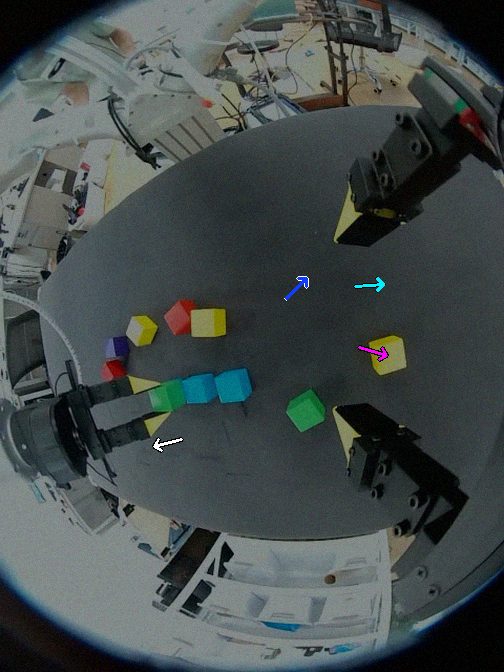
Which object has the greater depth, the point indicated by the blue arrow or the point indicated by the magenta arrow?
point indicated by the blue arrow

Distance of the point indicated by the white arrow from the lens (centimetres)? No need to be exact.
32

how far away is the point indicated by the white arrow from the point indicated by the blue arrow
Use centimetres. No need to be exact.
37

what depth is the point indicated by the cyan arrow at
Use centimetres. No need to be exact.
21

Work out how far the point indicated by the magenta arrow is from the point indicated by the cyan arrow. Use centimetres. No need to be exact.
8

